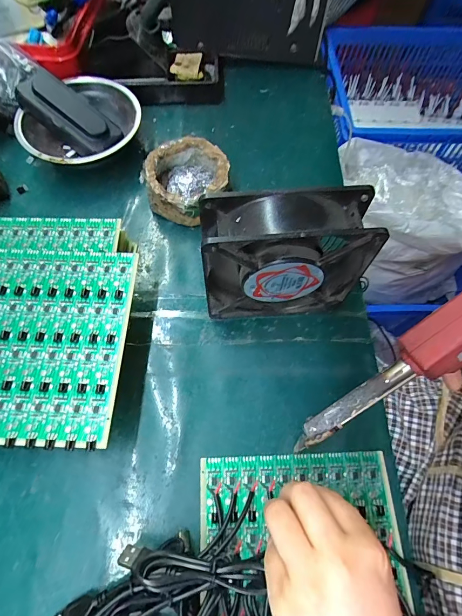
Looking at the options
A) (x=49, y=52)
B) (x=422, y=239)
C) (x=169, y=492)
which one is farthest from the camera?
(x=422, y=239)

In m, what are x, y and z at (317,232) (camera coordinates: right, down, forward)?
(0.053, -0.047, 0.212)

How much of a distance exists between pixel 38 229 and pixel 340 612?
0.343 meters

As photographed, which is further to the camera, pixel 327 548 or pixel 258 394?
pixel 258 394

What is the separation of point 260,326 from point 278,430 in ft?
0.295

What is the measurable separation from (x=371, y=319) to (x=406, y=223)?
0.267 meters

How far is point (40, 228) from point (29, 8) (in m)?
0.278

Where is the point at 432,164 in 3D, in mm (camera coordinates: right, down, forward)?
(574, -409, 979)

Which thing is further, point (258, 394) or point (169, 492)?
point (258, 394)

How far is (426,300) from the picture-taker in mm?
1062

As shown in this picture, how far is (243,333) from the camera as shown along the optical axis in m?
0.310

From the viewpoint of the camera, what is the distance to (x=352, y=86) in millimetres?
1423

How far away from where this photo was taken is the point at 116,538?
0.245 metres

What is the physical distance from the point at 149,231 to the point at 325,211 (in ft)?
0.637

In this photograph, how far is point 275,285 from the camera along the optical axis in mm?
264

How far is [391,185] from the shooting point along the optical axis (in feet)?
2.629

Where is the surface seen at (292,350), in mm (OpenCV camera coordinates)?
(55, 38, 304)

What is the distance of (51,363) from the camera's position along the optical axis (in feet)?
0.830

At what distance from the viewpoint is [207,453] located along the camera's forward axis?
0.270 metres

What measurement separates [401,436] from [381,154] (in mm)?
848

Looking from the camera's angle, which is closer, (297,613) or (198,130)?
(297,613)

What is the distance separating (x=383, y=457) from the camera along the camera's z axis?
270 mm

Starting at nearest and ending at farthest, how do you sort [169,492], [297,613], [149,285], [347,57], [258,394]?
[297,613]
[169,492]
[258,394]
[149,285]
[347,57]
